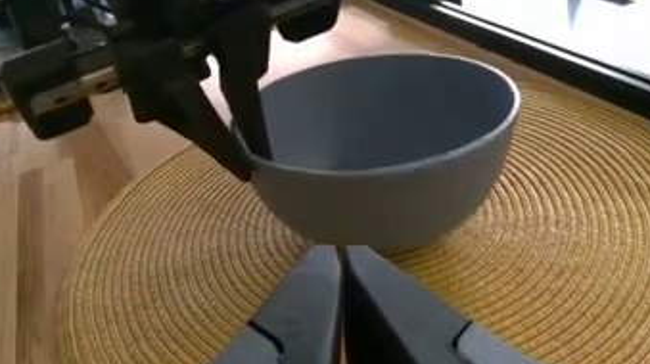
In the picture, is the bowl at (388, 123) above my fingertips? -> Yes.
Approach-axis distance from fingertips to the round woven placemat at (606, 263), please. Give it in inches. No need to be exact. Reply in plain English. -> Looking down the gripper's axis, the fingertips are behind the round woven placemat at (606, 263) by 7 in.
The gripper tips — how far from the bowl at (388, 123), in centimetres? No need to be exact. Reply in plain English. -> The bowl at (388, 123) lies roughly 29 cm from the fingertips.
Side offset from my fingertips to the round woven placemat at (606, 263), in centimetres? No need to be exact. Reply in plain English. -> The left-right offset of the round woven placemat at (606, 263) with respect to the end effector is 14 cm right.
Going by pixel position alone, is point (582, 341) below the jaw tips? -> Yes.
